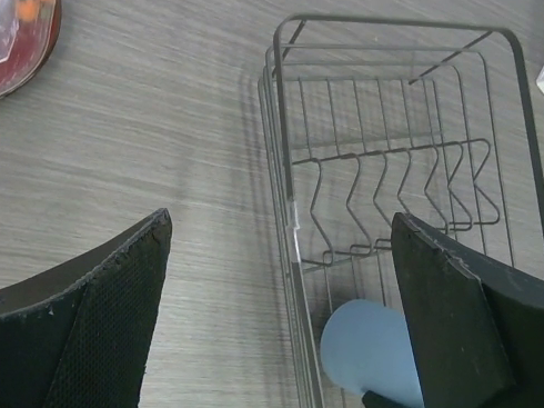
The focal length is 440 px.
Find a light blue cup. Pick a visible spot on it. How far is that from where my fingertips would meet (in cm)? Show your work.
Where the fingertips would meet: at (285, 219), depth ~ 14.9 cm
Light blue cup: at (366, 351), depth ~ 33.0 cm
Forward = object depth - fingertip depth = 33.0 - 14.9 = 18.1 cm
Right of the fingertips ~ 5.8 cm
Down from the fingertips ~ 12.3 cm
Distance = sqrt(forward**2 + right**2 + down**2) = sqrt(18.1**2 + 5.8**2 + 12.3**2) = 22.6 cm
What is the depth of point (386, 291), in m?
0.44
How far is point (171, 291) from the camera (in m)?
0.35
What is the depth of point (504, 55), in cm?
55.6
